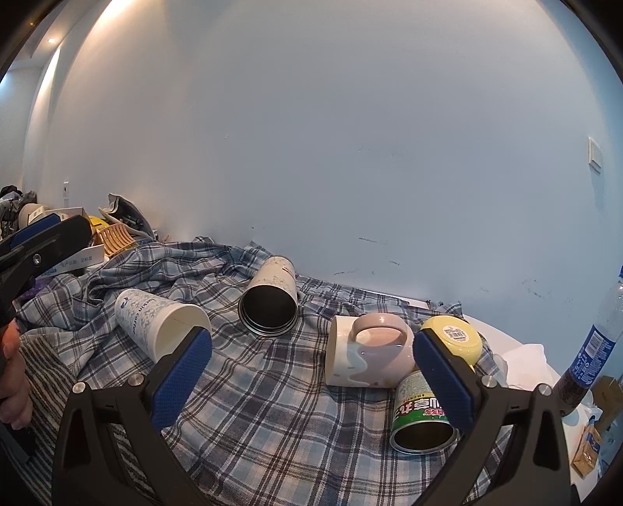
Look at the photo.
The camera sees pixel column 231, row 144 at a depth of 0.476 m.
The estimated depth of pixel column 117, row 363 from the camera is 0.201 m.
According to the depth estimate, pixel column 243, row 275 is 0.488 m from the camera.
